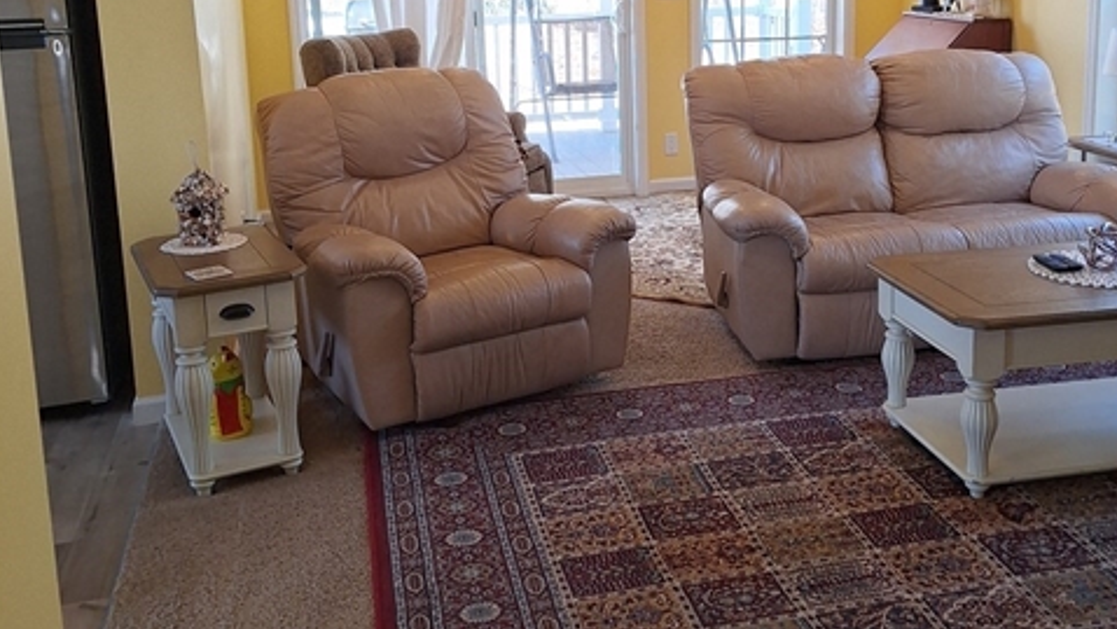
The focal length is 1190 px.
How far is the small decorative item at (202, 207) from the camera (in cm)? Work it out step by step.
Endpoints: (199, 167), (199, 247)
Actual size ≈ 24.6 cm
Size in the image = 247 − 167 = 80 px
Distance from the camera = focal length × actual size / size in the image = 1190 × 24.6 / 80 = 365.9 cm
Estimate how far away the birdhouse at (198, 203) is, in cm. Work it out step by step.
Endpoints: (196, 167), (196, 248)
Actual size ≈ 25.2 cm
Size in the image = 248 − 167 = 81 px
Distance from the camera = focal length × actual size / size in the image = 1190 × 25.2 / 81 = 370.2 cm
